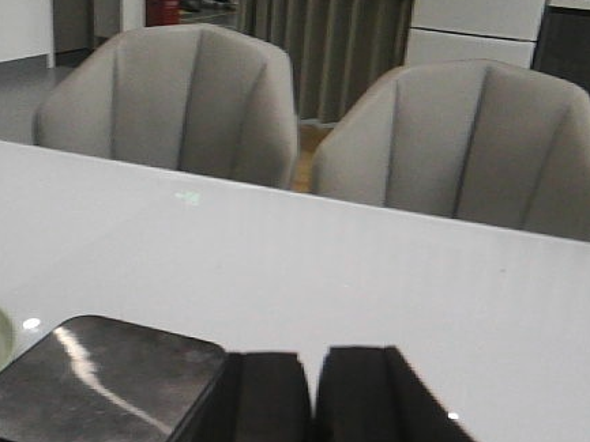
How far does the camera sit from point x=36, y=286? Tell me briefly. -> Along the camera's viewing axis, point x=36, y=286 is 64.9 centimetres out.
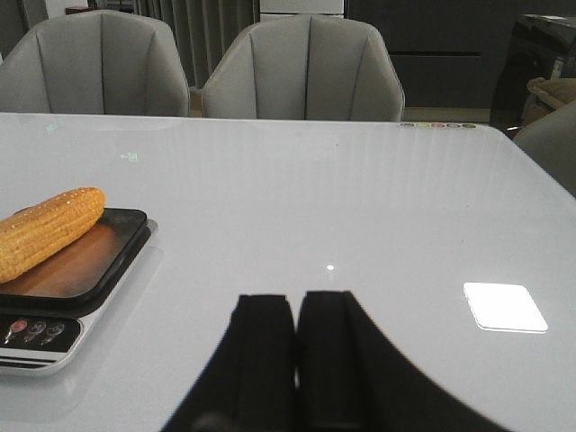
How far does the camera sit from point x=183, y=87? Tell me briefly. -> Along the camera's viewing axis, point x=183, y=87 is 105.4 centimetres out.
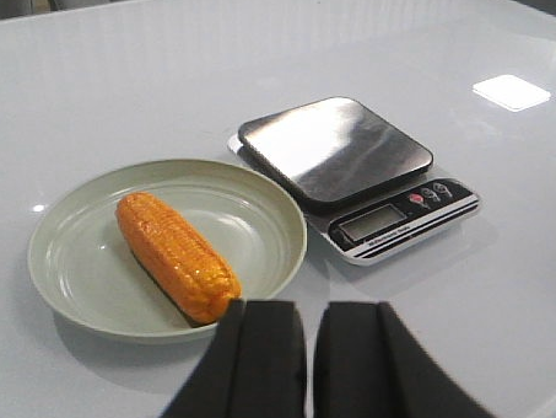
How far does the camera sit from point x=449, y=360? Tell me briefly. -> Along the camera's viewing axis, point x=449, y=360 is 39.7 centimetres out.
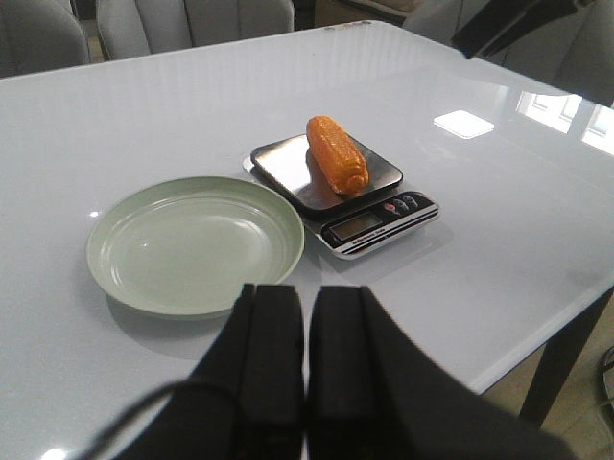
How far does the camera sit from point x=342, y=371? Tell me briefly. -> Along the camera's viewing axis, point x=342, y=371 is 8.5 centimetres out.
